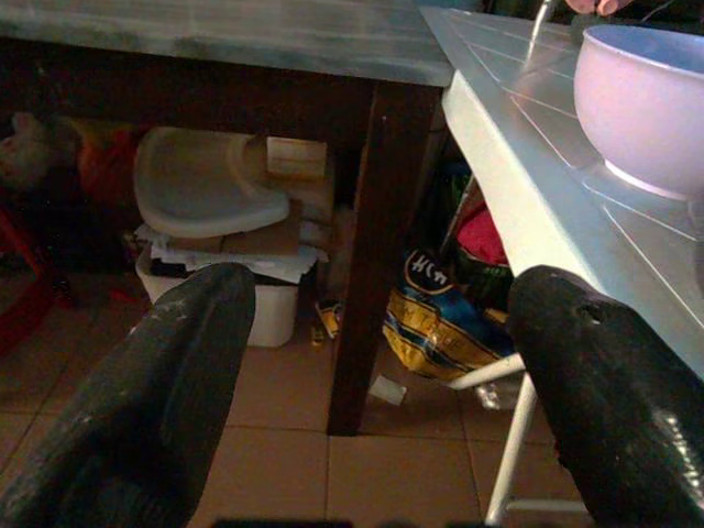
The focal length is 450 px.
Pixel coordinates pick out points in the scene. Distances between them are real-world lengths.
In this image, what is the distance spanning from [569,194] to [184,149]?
918 millimetres

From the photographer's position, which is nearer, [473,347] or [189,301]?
[189,301]

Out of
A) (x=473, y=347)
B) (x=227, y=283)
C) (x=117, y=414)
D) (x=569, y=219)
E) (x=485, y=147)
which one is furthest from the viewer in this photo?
(x=473, y=347)

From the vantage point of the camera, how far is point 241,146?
3.295 feet

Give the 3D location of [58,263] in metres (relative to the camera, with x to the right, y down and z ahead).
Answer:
(-0.695, -0.003, 1.047)

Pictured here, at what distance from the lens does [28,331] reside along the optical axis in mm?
850

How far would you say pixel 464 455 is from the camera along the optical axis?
0.85m

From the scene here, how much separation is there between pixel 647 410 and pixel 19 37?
1.570 ft

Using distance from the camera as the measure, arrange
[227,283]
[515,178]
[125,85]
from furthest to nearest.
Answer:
[125,85]
[515,178]
[227,283]

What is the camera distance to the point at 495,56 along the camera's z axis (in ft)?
1.46

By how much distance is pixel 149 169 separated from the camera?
912 mm

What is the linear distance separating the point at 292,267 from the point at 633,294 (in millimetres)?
698

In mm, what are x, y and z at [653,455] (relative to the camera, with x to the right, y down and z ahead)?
(38, 24, 57)

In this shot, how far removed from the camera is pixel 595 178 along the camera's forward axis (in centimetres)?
24.2

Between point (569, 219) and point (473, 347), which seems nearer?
point (569, 219)

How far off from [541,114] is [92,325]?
97.5 cm

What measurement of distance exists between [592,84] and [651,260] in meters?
0.10

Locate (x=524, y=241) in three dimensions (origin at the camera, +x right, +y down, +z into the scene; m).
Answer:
(0.083, -0.011, 0.223)

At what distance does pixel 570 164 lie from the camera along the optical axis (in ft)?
0.83

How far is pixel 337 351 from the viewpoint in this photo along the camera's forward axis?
69.3cm

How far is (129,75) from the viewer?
0.40 meters

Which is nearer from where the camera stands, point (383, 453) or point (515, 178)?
point (515, 178)

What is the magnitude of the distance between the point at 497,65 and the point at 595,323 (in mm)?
408
